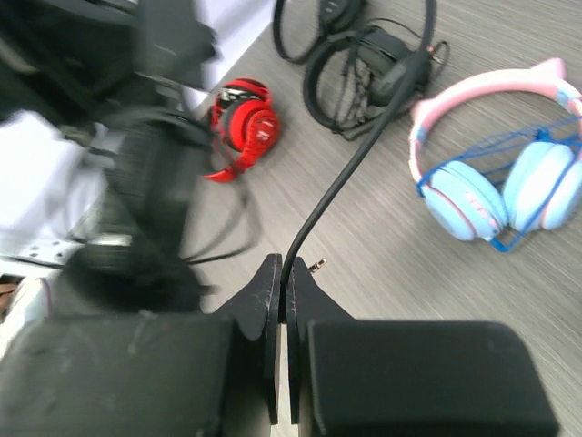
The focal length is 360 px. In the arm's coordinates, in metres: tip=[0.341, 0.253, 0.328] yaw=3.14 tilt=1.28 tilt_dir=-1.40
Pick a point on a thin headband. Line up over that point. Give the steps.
Thin headband: at (544, 79)
Spot straight below the gripper: (426, 319)
Offset right in the picture ~ 0.162 m
Offset up in the picture ~ 0.243 m
Picture right, in the arm's axes = (cos(yaw), sin(yaw)) = (cos(3.14), sin(3.14)) = (-1.000, 0.002)
Picture up, in the arm's axes = (-sin(yaw), cos(yaw)) = (-0.002, -1.000)
Move = offset right * picture right + offset up * picture up = 0.162 * (-1.000, 0.002) + 0.243 * (-0.002, -1.000) = (-0.162, -0.243) m
New position = tip + move = (0.341, 0.253) + (-0.162, -0.243) = (0.179, 0.010) m
Distance to move = sqrt((-0.162)**2 + (-0.243)**2) = 0.292 m
Already lined up (within 0.02 m)? 0.292 >= 0.02, so no
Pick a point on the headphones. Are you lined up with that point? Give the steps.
Headphones: at (243, 117)
Spot straight below the gripper: (426, 319)
Offset right in the picture ~ -0.217 m
Offset up in the picture ~ 0.301 m
Picture right, in the arm's axes = (cos(yaw), sin(yaw)) = (cos(3.14), sin(3.14)) = (-1.000, 0.002)
Picture up, in the arm's axes = (-sin(yaw), cos(yaw)) = (-0.002, -1.000)
Move = offset right * picture right + offset up * picture up = -0.217 * (-1.000, 0.002) + 0.301 * (-0.002, -1.000) = (0.216, -0.301) m
New position = tip + move = (0.341, 0.253) + (0.216, -0.301) = (0.557, -0.048) m
Distance to move = sqrt(0.216**2 + (-0.301)**2) = 0.370 m
Lined up (within 0.02 m)? 0.370 >= 0.02, so no
